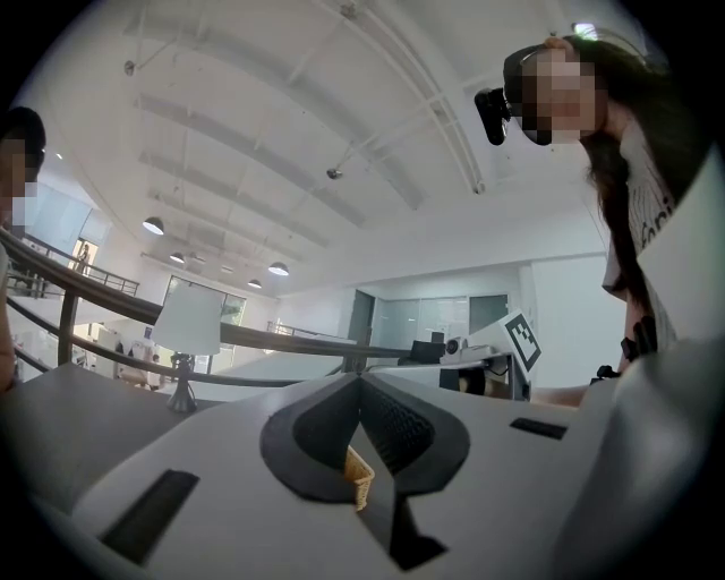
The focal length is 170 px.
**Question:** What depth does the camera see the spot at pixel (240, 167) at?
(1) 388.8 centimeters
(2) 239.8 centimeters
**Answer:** 2

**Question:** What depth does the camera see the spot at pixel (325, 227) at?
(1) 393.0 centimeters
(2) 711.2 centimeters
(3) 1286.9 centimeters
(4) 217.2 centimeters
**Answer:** 1

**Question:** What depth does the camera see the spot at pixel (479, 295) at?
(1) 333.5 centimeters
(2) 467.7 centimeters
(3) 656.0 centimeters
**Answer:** 1

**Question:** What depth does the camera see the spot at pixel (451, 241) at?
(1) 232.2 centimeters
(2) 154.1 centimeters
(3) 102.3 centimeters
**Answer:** 1

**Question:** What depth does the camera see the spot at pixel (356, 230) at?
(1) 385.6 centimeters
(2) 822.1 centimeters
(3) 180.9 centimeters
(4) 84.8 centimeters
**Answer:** 1

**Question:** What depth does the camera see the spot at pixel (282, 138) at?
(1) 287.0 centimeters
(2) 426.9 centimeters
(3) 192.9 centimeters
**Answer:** 3

